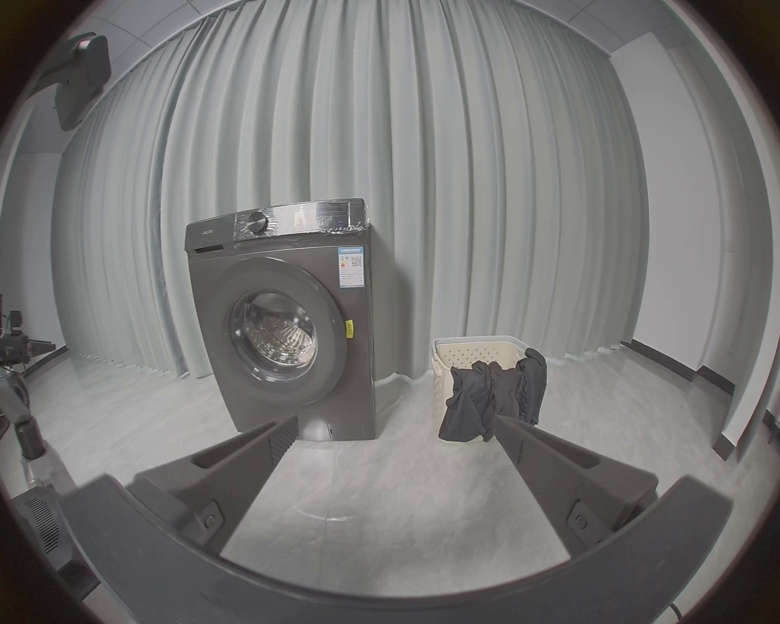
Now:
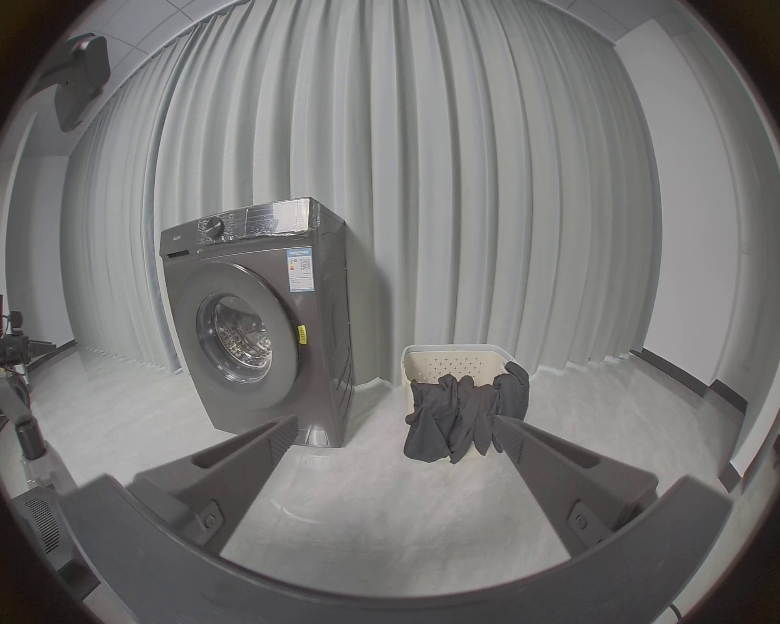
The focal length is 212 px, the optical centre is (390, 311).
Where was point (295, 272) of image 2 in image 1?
[346, 269]
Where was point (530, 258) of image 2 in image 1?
[533, 258]
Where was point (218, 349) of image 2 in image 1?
[249, 348]
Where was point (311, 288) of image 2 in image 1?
[361, 284]
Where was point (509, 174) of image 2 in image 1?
[516, 182]
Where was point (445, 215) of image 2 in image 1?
[461, 219]
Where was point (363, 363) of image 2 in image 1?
[384, 359]
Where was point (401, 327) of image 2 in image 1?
[421, 322]
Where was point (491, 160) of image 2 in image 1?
[501, 169]
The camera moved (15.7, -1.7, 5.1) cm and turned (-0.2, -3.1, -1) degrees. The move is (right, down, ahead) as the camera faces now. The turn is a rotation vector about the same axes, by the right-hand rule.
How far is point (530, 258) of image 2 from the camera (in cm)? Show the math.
Match in image 1: (533, 258)
Lens distortion: too large to triangulate
Depth ≈ 97.3 cm
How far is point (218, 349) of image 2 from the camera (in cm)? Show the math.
Match in image 1: (249, 348)
Lens distortion: too large to triangulate
Depth ≈ 62.7 cm
